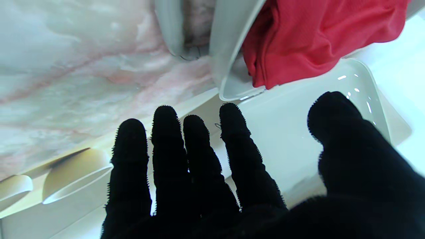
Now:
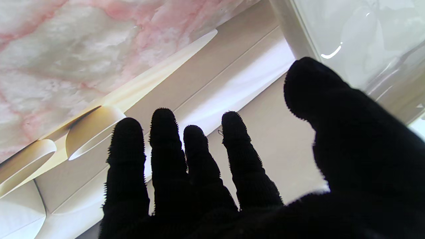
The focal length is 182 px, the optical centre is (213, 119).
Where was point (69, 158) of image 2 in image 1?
[43, 202]
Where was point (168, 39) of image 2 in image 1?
[170, 95]
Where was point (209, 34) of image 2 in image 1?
[213, 89]
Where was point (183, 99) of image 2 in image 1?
hidden
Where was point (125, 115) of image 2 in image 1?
hidden
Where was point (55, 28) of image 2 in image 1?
[50, 92]
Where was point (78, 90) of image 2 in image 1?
[68, 136]
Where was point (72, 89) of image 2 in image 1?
[61, 135]
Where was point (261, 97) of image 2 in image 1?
hidden
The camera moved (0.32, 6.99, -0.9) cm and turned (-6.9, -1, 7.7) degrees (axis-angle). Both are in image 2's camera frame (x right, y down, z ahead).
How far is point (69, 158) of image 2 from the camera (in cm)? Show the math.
Match in image 1: (43, 202)
Lens distortion: small
With the camera's turn undone = (43, 202) rotated by (6.9, 1, -7.7) degrees = (68, 196)
Disparity in y = 196 − 158 = 38 px
Pixels from centre = 196 − 119 = 77 px
Depth = (focal length × move down − pixels from centre × move ahead) / disparity = (182 × 6.99 − 77 × (-0.9)) / 38 = (1272.18 − (-69.3)) / 38 = 1341.48 / 38 = 35.3 cm
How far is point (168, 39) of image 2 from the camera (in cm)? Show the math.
Match in image 1: (170, 95)
Lens distortion: small
With the camera's turn undone = (170, 95) rotated by (6.9, 1, -7.7) degrees = (168, 78)
Disparity in y = 78 − 39 = 39 px
Pixels from centre = 78 − 119 = -41 px
Depth = (focal length × move down − pixels from centre × move ahead) / disparity = (182 × 6.99 − (-41) × (-0.9)) / 39 = (1272.18 − 36.9) / 39 = 1235.28 / 39 = 31.7 cm
